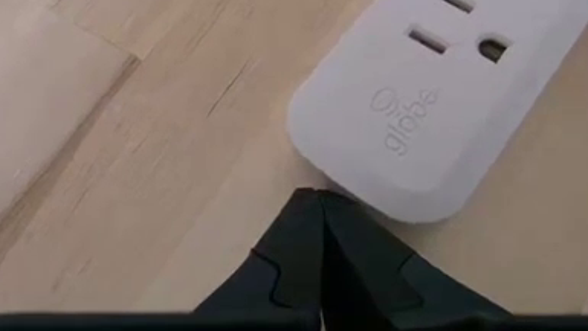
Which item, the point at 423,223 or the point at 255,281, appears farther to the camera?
the point at 423,223

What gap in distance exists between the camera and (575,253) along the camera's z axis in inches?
4.59

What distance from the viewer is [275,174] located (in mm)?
126

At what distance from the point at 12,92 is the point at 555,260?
0.148 metres

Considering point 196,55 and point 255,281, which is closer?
point 255,281

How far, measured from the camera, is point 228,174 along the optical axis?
0.126 metres

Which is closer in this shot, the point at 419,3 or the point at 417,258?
the point at 417,258

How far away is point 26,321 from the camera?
0.113 feet

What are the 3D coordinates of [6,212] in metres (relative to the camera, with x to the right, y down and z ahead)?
(-0.074, 0.012, 0.124)

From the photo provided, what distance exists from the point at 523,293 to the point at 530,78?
50 millimetres

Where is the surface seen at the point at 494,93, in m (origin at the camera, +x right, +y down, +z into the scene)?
(0.047, -0.017, 0.118)

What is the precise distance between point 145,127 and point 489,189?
90mm

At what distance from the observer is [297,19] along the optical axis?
0.473 ft

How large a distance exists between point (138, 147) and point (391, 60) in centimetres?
6.9

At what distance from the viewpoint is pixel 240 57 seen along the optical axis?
0.458 feet

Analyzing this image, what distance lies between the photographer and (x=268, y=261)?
72 millimetres

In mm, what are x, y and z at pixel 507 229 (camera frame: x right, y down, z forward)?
(50, 15, 119)

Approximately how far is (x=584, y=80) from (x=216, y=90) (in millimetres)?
99

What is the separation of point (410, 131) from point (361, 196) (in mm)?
19

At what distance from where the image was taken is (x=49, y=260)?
0.119m

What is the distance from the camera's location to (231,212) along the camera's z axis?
122 mm
